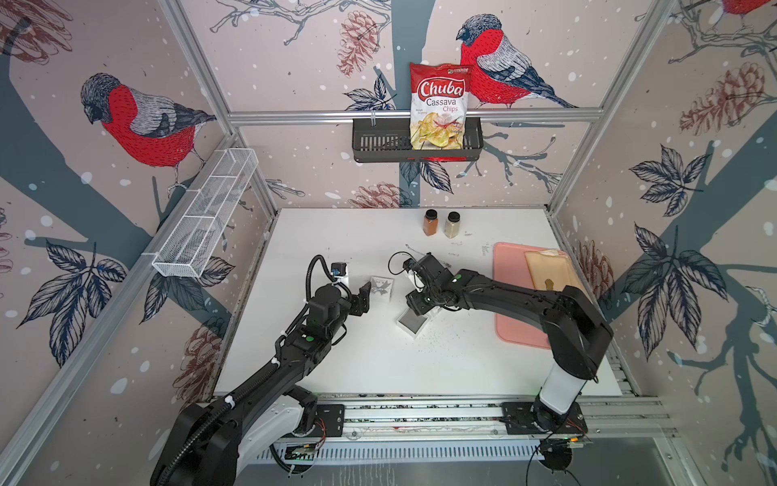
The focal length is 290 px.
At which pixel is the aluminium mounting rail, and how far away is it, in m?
(367, 419), 0.759 m
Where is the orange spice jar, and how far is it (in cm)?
(430, 222), 108.0 cm
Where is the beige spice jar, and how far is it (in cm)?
(452, 224), 107.4 cm
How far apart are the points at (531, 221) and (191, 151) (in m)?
1.193
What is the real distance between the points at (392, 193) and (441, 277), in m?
0.605
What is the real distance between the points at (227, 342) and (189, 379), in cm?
15.4
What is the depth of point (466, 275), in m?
0.657
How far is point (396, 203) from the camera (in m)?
1.259
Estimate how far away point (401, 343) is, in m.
0.880
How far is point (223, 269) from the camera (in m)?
0.949
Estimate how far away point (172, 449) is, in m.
0.408
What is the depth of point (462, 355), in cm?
85.3
